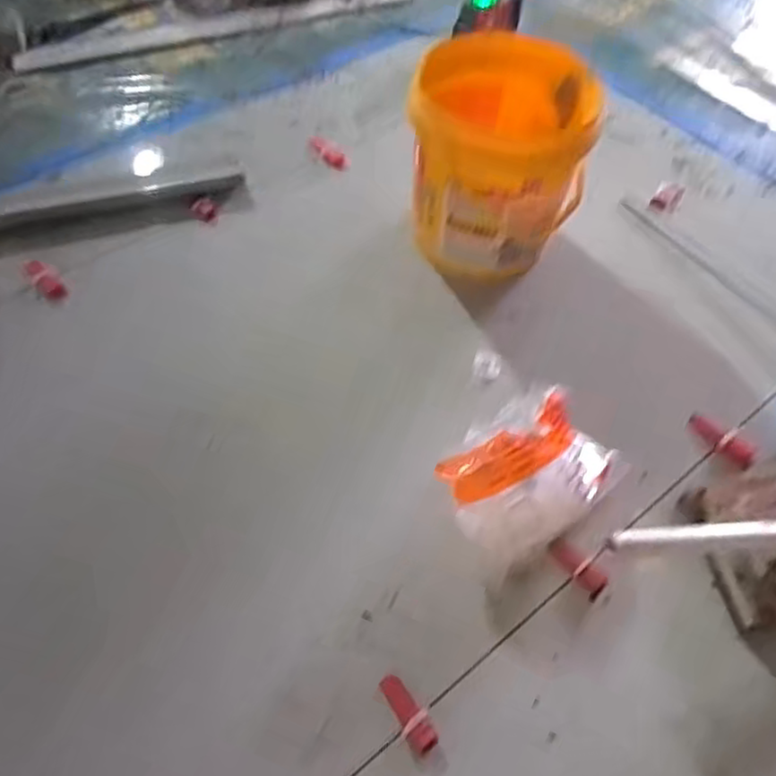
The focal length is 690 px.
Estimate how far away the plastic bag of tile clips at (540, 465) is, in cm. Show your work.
Edges: (465, 536), (581, 431)
Physical size ~ 17.4 cm
Size in the image = sqrt((581 - 465)**2 + (536 - 431)**2) = 156 px
Distance from the camera = focal length * physical size / size in the image = 690 * 17.4 / 156 = 77.0 cm
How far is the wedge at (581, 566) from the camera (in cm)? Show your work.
Edges: (555, 539), (604, 596)
Physical size ~ 8.3 cm
Size in the image = sqrt((604 - 555)**2 + (596 - 539)**2) = 75 px
Distance from the camera = focal length * physical size / size in the image = 690 * 8.3 / 75 = 76.4 cm
